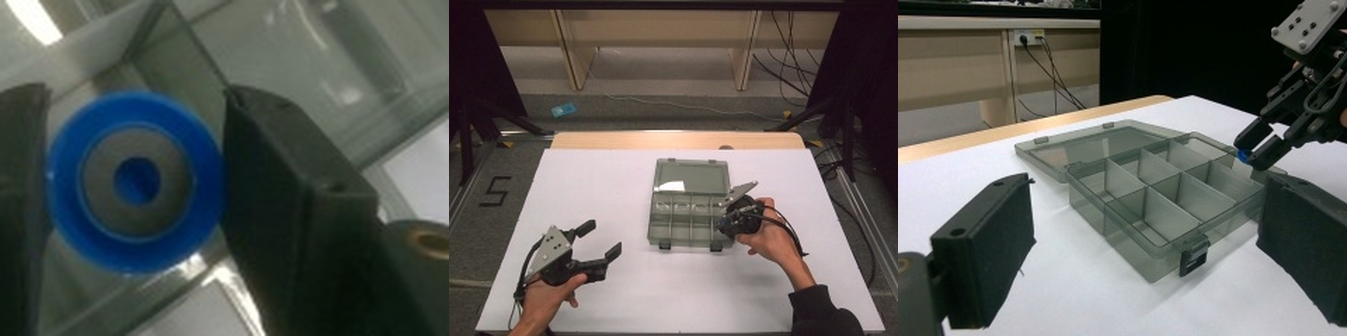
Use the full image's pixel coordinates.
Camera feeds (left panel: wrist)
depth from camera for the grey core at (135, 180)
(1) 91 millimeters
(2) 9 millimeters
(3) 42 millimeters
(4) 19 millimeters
1
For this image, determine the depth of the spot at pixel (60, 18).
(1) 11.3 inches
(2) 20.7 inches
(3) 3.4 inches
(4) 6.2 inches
4
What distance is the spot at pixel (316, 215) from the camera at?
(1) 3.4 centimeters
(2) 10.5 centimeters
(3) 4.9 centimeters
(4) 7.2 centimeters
4
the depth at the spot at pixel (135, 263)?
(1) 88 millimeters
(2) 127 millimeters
1
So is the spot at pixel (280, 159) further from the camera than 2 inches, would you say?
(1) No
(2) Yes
2
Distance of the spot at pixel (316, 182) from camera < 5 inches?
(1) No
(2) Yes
2
